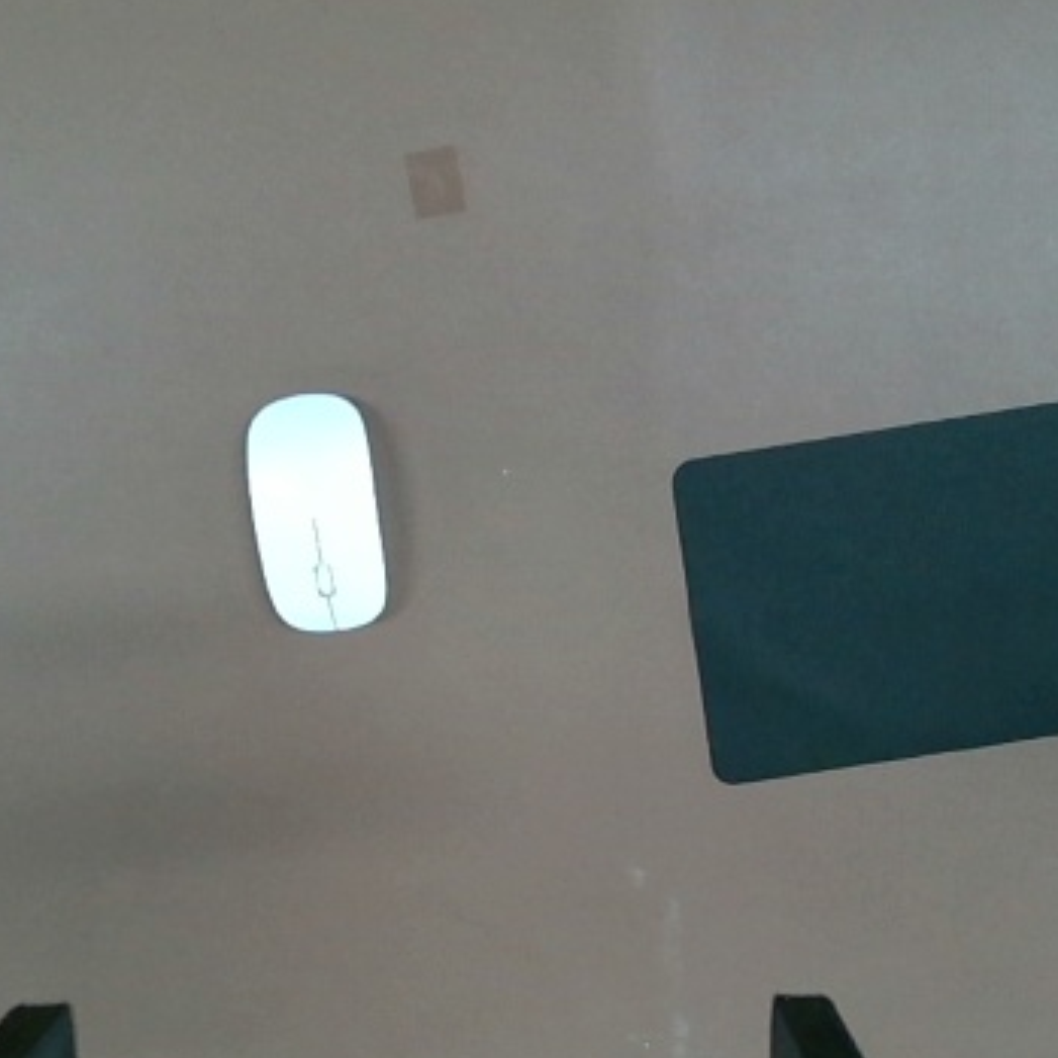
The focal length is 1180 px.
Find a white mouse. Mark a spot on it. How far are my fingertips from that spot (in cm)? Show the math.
Where the fingertips would meet: pixel (429, 1021), depth ≈ 16.4 cm
White mouse: pixel (307, 459), depth ≈ 55.8 cm
Ahead = object depth − fingertip depth = 55.8 − 16.4 = 39.4 cm
Right of the fingertips ≈ -8.3 cm
Down from the fingertips ≈ -11.8 cm
Distance = √(ahead² + right² + down²) = √(39.4² + (-8.3)² + (-11.8)²) = 42.0 cm
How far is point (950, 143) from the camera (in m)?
0.534
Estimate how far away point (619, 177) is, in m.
0.539
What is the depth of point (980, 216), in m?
0.540
